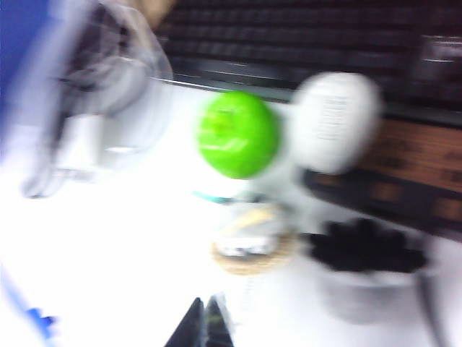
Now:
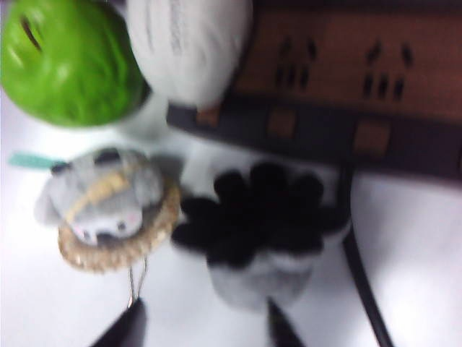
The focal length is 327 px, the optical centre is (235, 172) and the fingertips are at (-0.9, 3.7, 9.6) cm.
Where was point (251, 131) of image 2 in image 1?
[358, 193]
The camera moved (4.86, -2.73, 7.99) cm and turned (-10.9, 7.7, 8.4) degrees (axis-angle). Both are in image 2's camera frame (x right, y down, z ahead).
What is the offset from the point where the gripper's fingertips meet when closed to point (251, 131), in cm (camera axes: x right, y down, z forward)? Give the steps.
Same point in image 1: (358, 193)
Lens distortion: small
With the camera's turn undone = (358, 193) rotated by (10.9, -7.7, -8.4) degrees = (308, 116)
Shift in x = 308 − 251 = 57 px
Pixels from centre = 308 − 235 = 73 px
Depth = (focal length × move right − pixels from centre × move ahead) / shift = (327 × 4.86 − 73 × 7.99) / 57 = (1589.22 − 583.27) / 57 = 1005.95 / 57 = 17.6 cm
Right of the camera = (x − centre x) × depth / focal length = (251 − 235) × 17.6 / 327 = 0.9 cm
Down from the camera = (y − centre y) × depth / focal length = (131 − 172) × 17.6 / 327 = -2.2 cm
Offset = (right, down, depth) − fingertips = (0.9, -2.2, 17.6) − (-0.9, 3.7, 9.6) = (1.8, -5.9, 8.0) cm
Between the fingers? no
